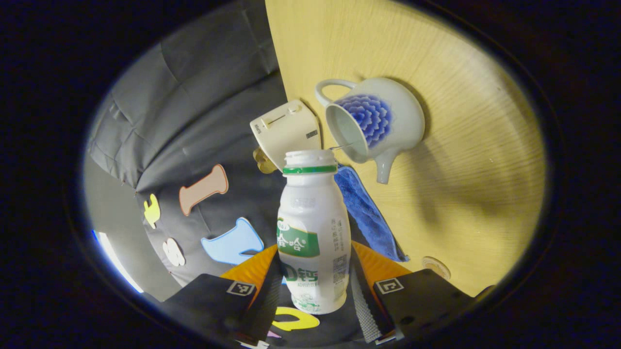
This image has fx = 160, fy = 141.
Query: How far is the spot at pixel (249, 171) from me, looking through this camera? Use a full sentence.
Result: The distance between the lens and the spot at pixel (249, 171) is 60.3 cm.
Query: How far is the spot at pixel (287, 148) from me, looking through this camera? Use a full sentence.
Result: The distance between the lens and the spot at pixel (287, 148) is 42.2 cm.
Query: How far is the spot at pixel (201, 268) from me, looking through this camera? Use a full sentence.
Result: The distance between the lens and the spot at pixel (201, 268) is 50.6 cm.
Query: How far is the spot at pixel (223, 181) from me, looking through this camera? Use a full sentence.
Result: The distance between the lens and the spot at pixel (223, 181) is 60.1 cm.
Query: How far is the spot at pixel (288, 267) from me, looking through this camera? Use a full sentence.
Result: The distance between the lens and the spot at pixel (288, 267) is 9.9 cm.
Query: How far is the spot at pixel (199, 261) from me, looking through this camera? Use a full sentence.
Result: The distance between the lens and the spot at pixel (199, 261) is 51.2 cm.
